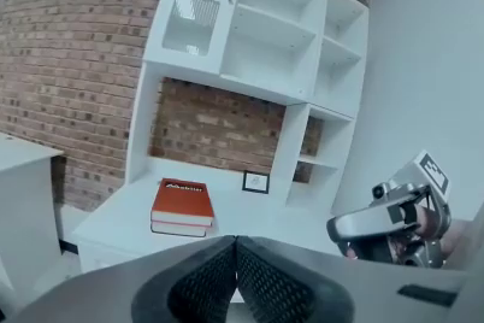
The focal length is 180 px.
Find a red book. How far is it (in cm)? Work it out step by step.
Position in the image: (182, 201)
Opposite edges: (154, 199), (211, 205)
Apparent span = √((211 - 154)² + (205 - 199)²) = 57 px
True span ≈ 16.4 cm
Depth = focal length · true span / apparent span = 180 · 16.4 / 57 = 51.8 cm
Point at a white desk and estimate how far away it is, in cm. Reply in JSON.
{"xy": [127, 230], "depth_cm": 42.8}
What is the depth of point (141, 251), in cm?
37.6
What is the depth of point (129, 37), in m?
0.858
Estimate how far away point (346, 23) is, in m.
0.852
